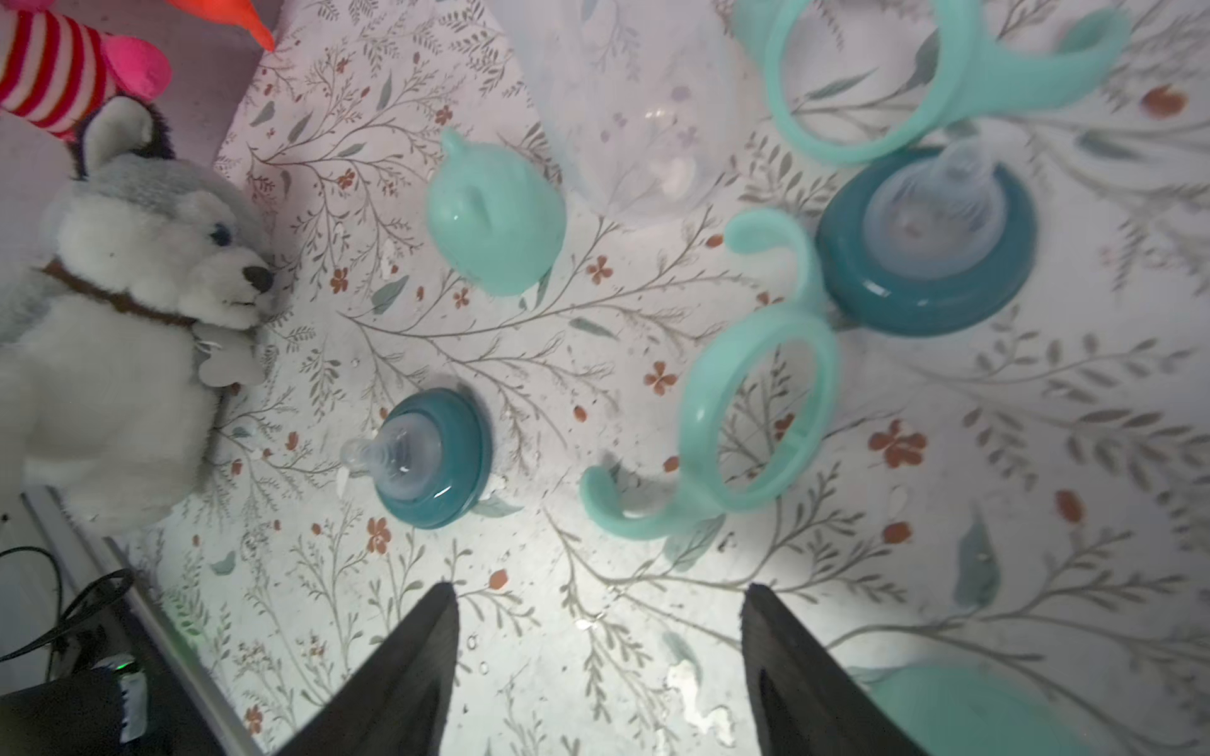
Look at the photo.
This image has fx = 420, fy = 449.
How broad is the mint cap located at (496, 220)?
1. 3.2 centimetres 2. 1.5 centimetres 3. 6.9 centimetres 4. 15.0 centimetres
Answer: 3
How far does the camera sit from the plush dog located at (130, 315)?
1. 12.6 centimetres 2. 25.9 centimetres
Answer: 2
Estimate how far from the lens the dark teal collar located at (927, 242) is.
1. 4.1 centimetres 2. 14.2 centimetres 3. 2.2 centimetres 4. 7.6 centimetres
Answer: 2
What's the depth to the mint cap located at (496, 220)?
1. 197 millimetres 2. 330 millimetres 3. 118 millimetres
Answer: 1
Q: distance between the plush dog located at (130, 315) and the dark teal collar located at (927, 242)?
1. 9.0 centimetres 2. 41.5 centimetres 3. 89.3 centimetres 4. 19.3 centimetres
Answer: 2
